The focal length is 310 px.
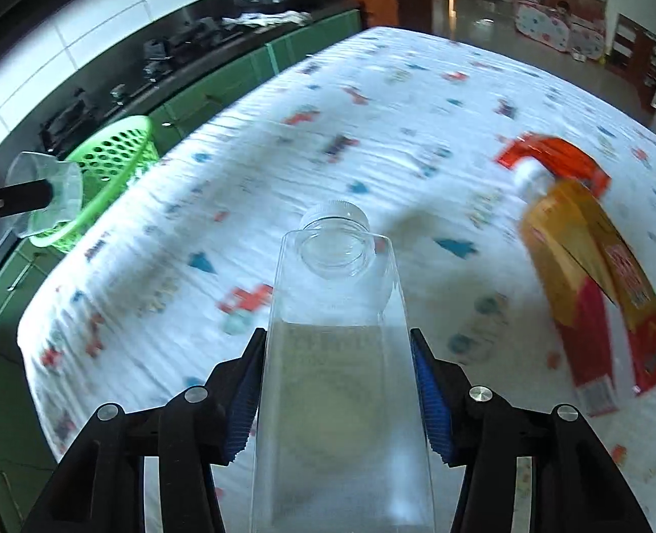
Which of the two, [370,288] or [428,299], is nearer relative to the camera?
[370,288]

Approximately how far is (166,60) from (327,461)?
1006mm

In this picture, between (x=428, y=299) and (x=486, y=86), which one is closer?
(x=428, y=299)

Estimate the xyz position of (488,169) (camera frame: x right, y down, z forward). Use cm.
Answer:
(14.5, -8.7, 24.5)

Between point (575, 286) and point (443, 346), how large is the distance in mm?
88

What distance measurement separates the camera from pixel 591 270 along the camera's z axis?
12.5 cm

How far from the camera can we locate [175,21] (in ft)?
2.61

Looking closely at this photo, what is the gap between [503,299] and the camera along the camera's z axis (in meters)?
0.19

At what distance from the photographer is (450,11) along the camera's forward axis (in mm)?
2775

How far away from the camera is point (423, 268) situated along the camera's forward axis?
8.18 inches

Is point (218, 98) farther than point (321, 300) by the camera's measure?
Yes

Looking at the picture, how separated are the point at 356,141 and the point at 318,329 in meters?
0.23

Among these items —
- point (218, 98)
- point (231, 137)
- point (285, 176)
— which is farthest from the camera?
point (218, 98)

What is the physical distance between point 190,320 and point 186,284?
1.28 inches

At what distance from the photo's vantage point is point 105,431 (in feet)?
0.18

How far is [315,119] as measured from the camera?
31.9 cm

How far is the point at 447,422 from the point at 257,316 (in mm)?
161

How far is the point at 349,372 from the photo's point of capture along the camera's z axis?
9.9 cm

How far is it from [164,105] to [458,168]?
66.9 centimetres

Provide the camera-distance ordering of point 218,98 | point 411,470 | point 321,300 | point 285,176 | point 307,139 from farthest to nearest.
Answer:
point 218,98 → point 307,139 → point 285,176 → point 321,300 → point 411,470

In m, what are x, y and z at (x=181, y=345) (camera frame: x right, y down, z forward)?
(-0.107, 0.058, 0.206)

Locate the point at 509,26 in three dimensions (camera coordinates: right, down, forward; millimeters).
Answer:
(2190, -2903, 2453)

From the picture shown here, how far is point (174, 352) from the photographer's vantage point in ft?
0.67
